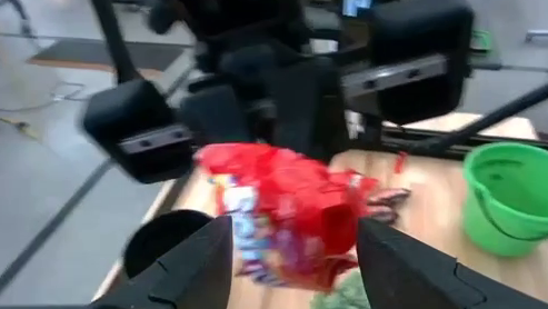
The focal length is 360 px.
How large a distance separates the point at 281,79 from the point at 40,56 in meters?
4.093

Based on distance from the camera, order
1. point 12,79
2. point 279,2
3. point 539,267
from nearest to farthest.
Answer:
point 279,2 < point 539,267 < point 12,79

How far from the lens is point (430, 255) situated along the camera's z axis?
0.079 metres

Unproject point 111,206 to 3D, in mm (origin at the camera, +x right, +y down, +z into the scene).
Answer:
(-867, 276, 1884)

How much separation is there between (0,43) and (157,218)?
4.310 m

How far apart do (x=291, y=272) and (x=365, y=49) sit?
108mm

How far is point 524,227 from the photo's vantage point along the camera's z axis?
1.642 feet

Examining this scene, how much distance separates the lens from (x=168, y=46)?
11.403 feet

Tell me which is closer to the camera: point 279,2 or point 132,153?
point 279,2

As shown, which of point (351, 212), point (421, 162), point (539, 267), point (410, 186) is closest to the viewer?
point (351, 212)

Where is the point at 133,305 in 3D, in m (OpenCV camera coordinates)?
(-0.023, 0.024, 0.056)

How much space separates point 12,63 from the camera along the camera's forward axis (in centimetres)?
330.2

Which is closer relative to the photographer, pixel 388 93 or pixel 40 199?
pixel 388 93

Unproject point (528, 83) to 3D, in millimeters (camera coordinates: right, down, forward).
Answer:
(1770, -490, 2558)

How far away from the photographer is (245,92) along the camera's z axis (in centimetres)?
17.6

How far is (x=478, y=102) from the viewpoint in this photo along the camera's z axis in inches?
94.89

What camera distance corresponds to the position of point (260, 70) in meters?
0.173

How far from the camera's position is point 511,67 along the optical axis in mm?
2745

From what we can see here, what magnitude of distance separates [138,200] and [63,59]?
2.217 m

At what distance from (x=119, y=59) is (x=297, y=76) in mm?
2852

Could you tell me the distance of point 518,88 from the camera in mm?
2529

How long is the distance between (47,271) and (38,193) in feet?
1.955

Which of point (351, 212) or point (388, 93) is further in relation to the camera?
point (388, 93)
